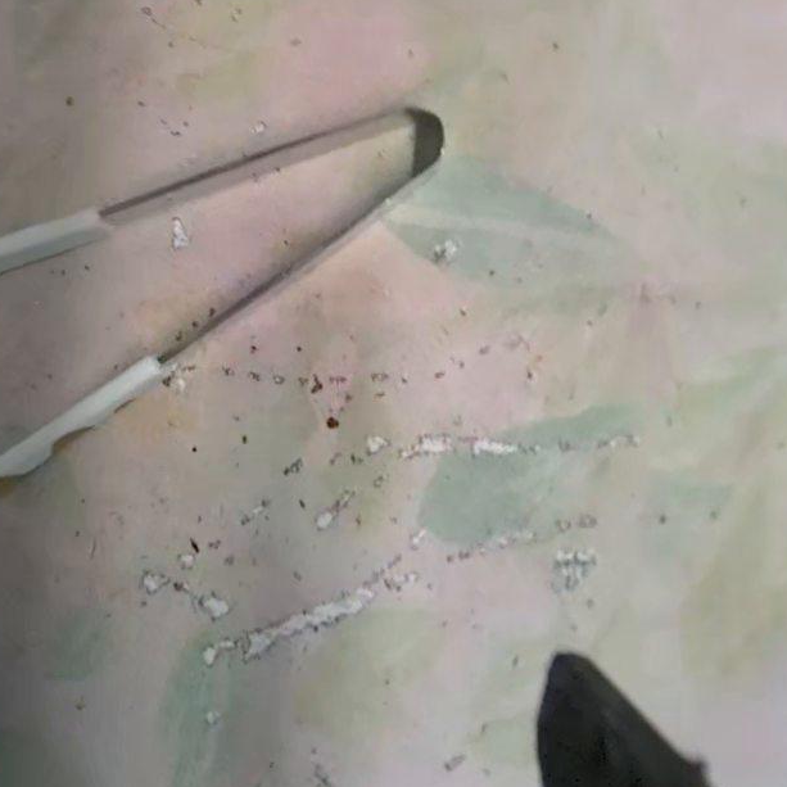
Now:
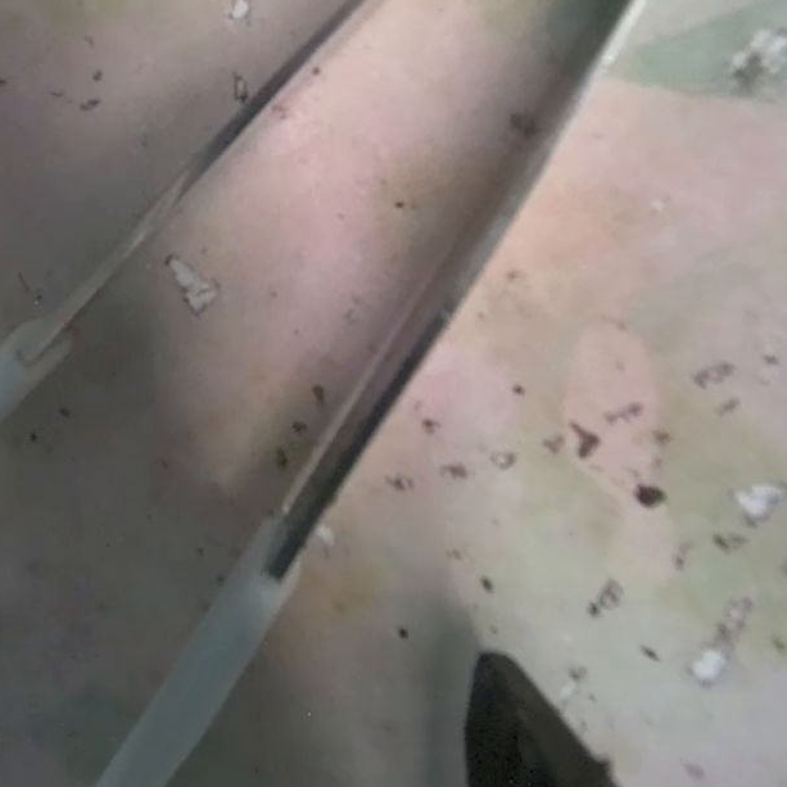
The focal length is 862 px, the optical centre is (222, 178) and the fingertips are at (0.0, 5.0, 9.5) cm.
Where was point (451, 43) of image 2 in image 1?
[337, 187]
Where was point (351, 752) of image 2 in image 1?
[137, 507]
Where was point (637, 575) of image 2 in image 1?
[311, 461]
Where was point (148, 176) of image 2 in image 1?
[183, 173]
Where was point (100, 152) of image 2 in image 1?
[169, 155]
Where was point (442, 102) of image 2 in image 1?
[322, 208]
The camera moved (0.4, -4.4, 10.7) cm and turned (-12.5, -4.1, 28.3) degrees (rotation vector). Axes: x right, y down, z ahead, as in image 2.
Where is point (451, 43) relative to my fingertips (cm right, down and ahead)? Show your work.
Match in image 1: (337, 187)
Lens distortion: small, but non-square pixels can throw off triangulation
Depth by eye ~ 9.1 cm
Right of the camera = (x - centre x) * depth / focal length = (451 - 222) * 9.1 / 862 = 2.4 cm
Down from the camera = (y - centre y) * depth / focal length = (43 - 178) * 9.1 / 862 = -1.4 cm
From the fingertips = (right, down, depth) - fingertips = (2.4, -1.4, 9.1) - (0.0, 5.0, 9.5) = (2.4, -6.4, -0.4) cm
Between the fingers? no
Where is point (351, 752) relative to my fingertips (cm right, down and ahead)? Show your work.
Match in image 1: (137, 507)
Lens distortion: small
Without the rotation = (137, 507) rotated by (12.5, 4.1, -28.3) degrees = (312, 299)
Shift in y = 299 - 752 = -453 px
Pixels from centre = 299 - 178 = 121 px
Depth = (focal length * move down - pixels from centre * move ahead) / shift = (862 * (-4.4) - 121 * 10.7) / (-453) = (-3792.8 - 1294.7) / (-453) = -5087.5 / (-453) = 11.2 cm
Right of the camera ~ 1.7 cm
Down from the camera ~ 7.0 cm
From the fingertips = (right, down, depth) - fingertips = (1.7, 7.0, 11.2) - (0.0, 5.0, 9.5) = (1.7, 2.0, 1.7) cm
Between the fingers? no
